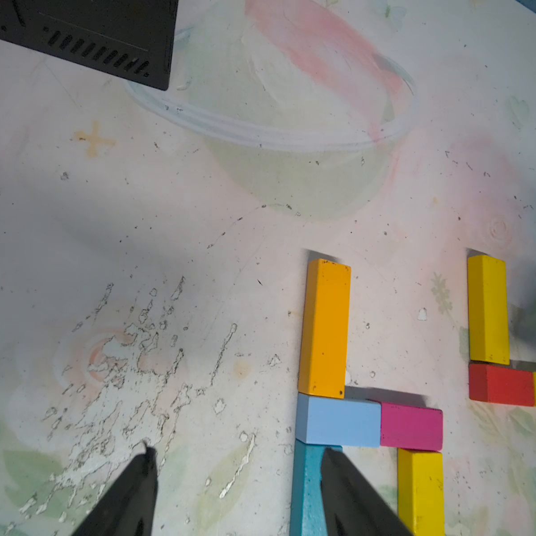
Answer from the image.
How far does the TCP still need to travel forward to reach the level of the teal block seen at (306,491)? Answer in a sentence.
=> Depth-wise, along the approach, the teal block seen at (306,491) lies in front of the fingers by 5 centimetres.
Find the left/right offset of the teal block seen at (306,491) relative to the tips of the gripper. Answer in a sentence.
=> Lining my fingers up with the teal block seen at (306,491) takes a sideways move of 4 centimetres right.
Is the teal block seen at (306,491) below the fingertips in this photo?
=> Yes.
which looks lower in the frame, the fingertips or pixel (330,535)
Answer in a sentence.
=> In the frame, pixel (330,535) appears lower than the fingertips.
